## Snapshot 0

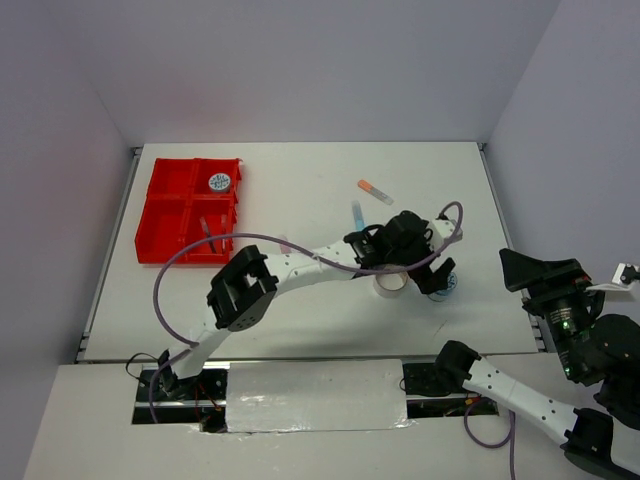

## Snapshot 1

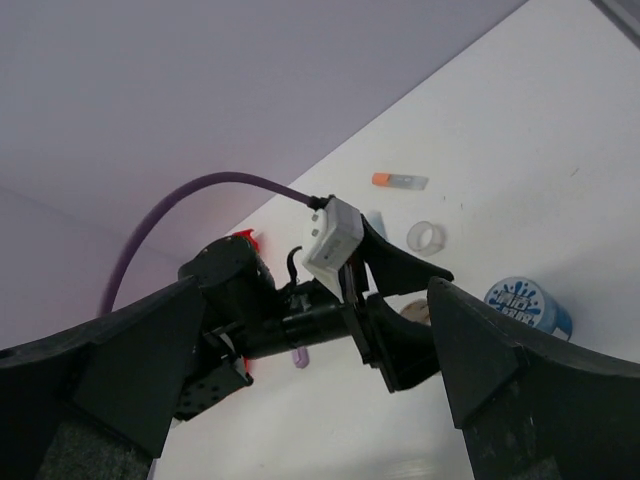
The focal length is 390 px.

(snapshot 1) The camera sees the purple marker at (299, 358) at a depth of 66.4 cm.
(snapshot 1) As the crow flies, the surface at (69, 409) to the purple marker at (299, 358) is 61.4 cm.
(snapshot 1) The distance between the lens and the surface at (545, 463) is 7.1 cm.
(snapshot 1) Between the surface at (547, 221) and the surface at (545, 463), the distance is 46.0 cm.
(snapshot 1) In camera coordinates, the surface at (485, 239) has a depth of 51.9 cm.
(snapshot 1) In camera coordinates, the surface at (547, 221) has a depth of 46.9 cm.
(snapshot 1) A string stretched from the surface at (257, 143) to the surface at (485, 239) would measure 55.9 cm.
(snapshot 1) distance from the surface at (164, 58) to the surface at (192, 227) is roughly 50.1 cm
